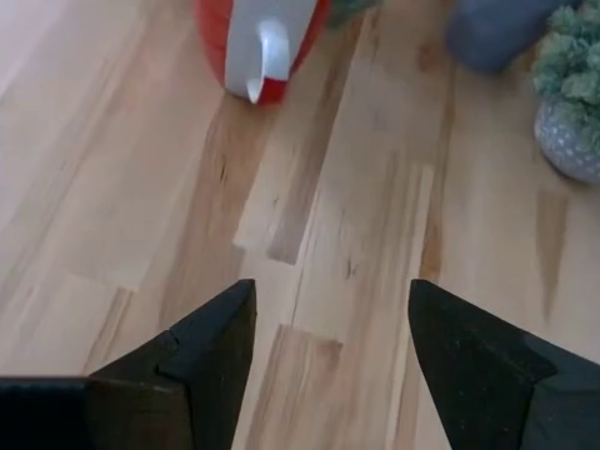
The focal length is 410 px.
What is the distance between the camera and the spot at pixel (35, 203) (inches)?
About 9.9 inches.

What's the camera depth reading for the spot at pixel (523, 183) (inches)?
About 13.4 inches.

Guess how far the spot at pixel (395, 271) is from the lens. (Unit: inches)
About 11.3 inches.

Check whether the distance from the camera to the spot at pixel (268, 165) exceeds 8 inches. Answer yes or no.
Yes.

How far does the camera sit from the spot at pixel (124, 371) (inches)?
About 2.4 inches.

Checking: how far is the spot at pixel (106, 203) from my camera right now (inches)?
About 10.2 inches.

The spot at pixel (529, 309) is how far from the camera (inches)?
About 11.8 inches.

